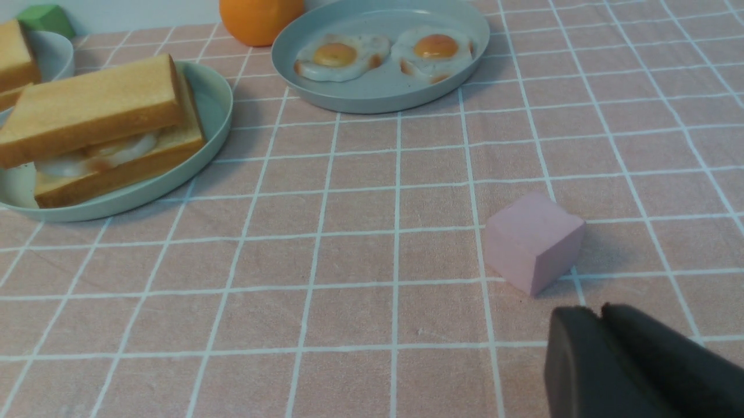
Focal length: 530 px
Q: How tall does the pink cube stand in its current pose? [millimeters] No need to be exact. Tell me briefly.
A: I'd say 38 millimetres.
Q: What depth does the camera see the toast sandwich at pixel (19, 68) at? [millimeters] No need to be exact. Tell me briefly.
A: Looks like 453 millimetres.
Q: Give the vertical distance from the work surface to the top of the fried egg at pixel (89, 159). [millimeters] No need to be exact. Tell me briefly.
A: It reaches 28 millimetres.
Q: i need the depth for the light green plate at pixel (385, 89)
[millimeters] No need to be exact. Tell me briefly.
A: About 433 millimetres from the camera.
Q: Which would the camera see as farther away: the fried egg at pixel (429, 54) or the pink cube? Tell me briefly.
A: I think the fried egg.
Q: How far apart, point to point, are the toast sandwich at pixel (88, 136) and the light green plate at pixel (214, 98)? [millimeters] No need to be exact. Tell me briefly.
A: I get 111 millimetres.
